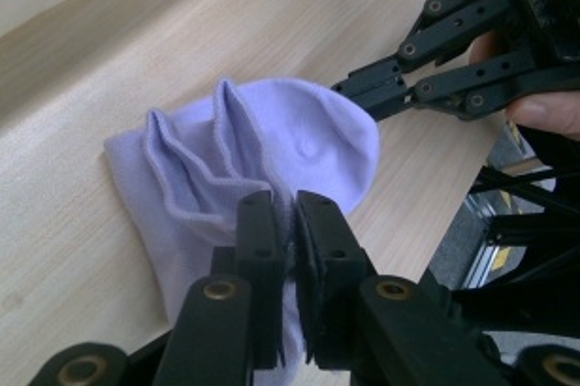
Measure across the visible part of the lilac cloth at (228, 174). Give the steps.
Real size ≈ 10.1 cm
Opposite edges: (139, 231), (346, 100)
Apparent size = √((346 - 139)² + (231 - 100)²) = 245 px
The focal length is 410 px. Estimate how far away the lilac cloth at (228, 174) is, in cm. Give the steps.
Depth = focal length × real size / apparent size = 410 × 10.1 / 245 = 16.9 cm
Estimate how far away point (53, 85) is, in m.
0.152
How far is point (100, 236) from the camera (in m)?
0.155
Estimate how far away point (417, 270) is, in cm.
23.6
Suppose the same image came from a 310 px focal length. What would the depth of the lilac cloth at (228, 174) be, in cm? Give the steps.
Depth = focal length × real size / apparent size = 310 × 10.1 / 245 = 12.8 cm
